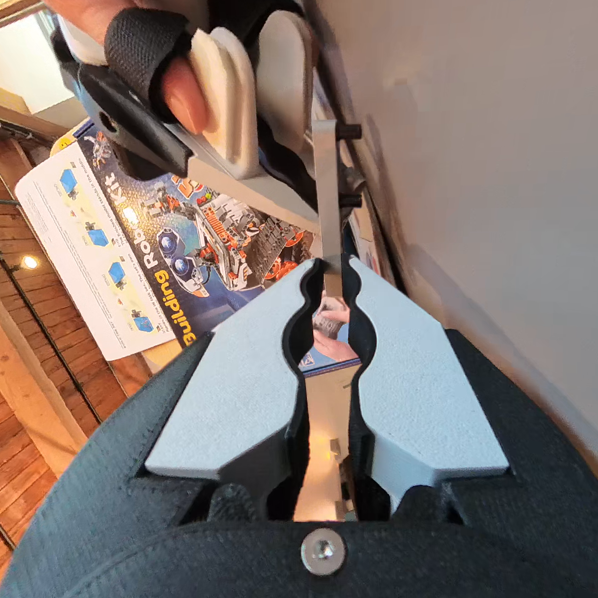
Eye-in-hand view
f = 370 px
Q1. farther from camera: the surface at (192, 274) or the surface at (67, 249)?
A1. surface at (67, 249)

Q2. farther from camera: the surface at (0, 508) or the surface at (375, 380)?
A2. surface at (0, 508)

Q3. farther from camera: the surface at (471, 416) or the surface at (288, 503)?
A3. surface at (288, 503)

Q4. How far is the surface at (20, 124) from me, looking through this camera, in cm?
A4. 389.8

